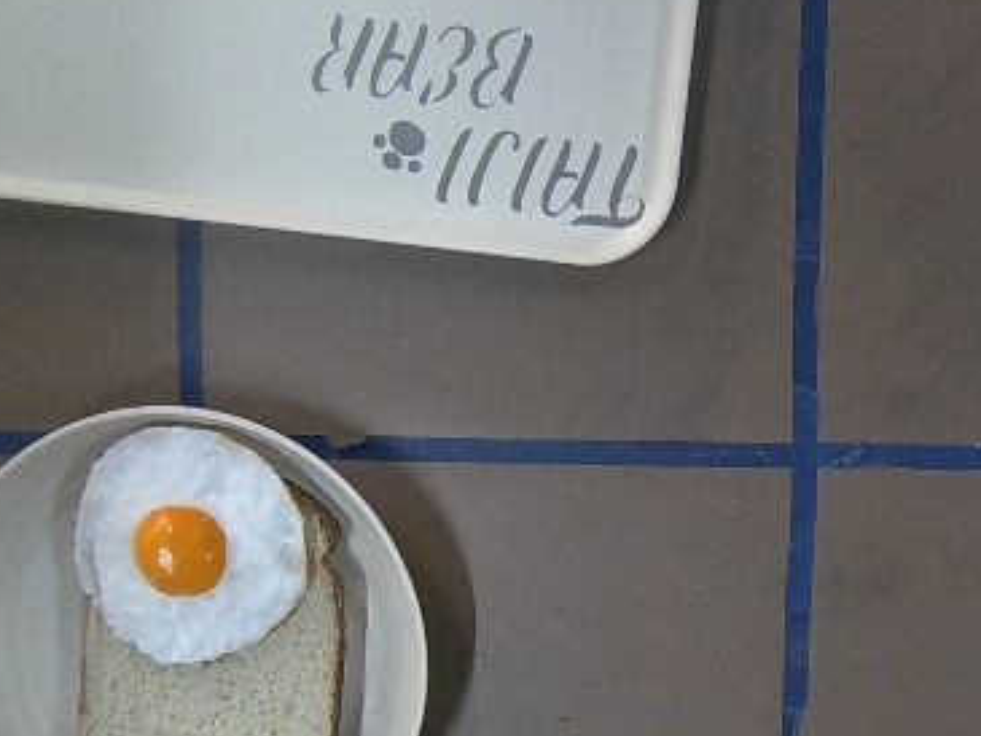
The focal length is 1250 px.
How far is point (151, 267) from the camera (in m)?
0.496
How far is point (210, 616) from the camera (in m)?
0.482
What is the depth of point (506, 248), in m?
0.478
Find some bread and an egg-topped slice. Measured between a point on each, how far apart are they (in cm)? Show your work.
Bread: at (229, 731), depth ≈ 49.6 cm
Egg-topped slice: at (189, 546), depth ≈ 47.5 cm
Gap across the image ≈ 7.5 cm
Depth gap = 49.6 - 47.5 = 2.1 cm
Distance = √(gap across the image² + depth gap²) = √(7.5² + 2.1²) = 7.8 cm
